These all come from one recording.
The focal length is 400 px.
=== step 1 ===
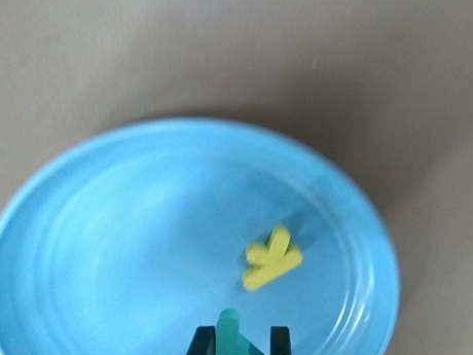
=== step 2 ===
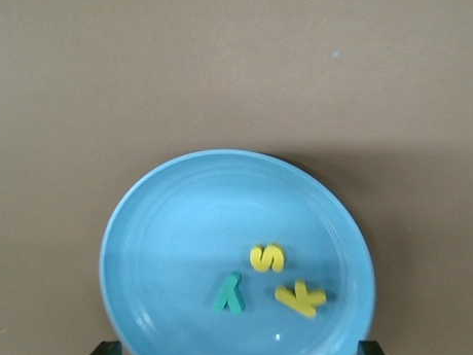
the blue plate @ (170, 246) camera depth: 30.1 centimetres.
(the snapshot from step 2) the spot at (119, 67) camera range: 29.4 centimetres.
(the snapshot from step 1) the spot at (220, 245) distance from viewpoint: 19.8 centimetres.
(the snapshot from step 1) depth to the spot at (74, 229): 19.1 centimetres.
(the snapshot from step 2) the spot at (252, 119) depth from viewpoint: 28.1 centimetres.
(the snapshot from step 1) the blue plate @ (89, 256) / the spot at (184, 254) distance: 4.7 centimetres.
